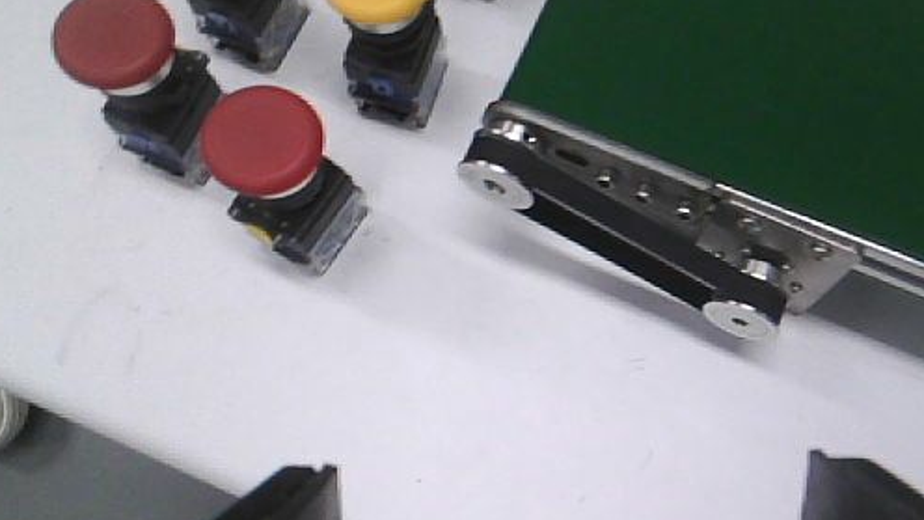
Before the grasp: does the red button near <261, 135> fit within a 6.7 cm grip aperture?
yep
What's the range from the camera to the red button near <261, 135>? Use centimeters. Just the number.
28.9
